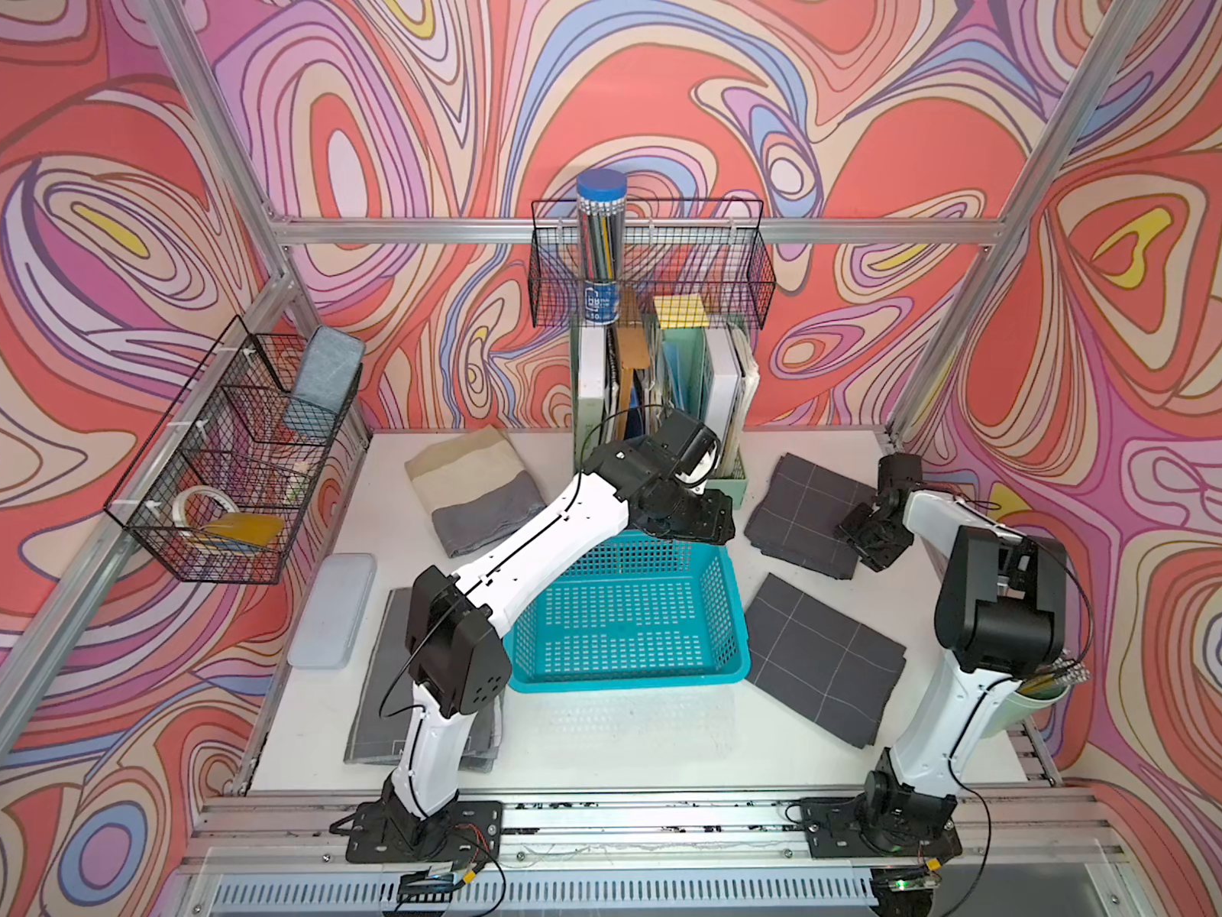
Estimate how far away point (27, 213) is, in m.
0.54
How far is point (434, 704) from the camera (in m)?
0.54
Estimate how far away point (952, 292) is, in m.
1.02
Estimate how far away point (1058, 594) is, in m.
0.54
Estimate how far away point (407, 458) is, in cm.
117.3
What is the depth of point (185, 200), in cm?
74.7
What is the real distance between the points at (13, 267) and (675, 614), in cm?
90.8
